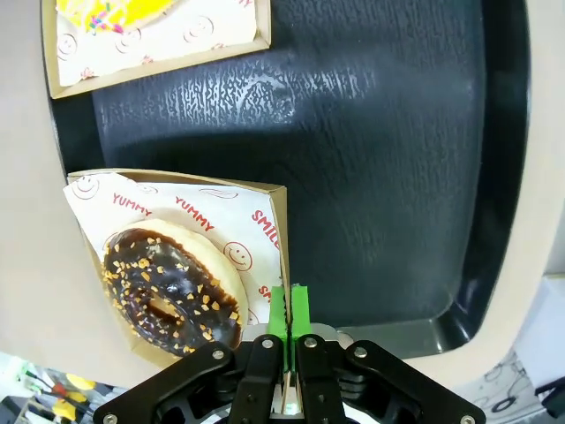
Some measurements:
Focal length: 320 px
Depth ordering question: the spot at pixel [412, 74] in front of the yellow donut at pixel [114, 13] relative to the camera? no
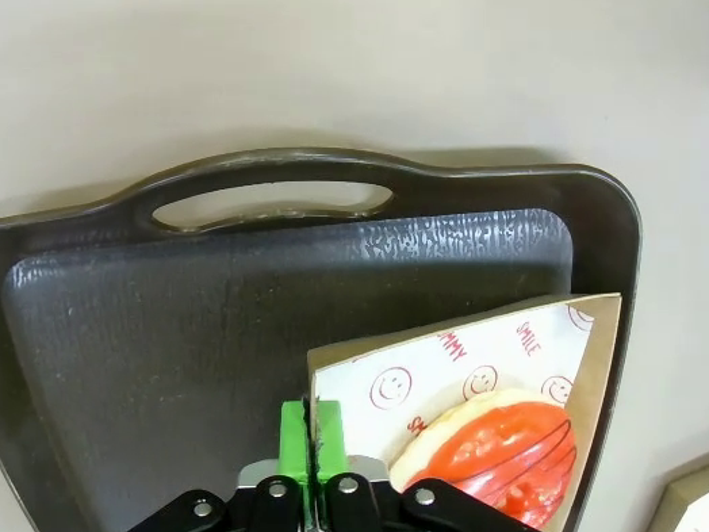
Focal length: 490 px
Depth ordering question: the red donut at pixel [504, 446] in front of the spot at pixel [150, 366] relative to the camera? yes
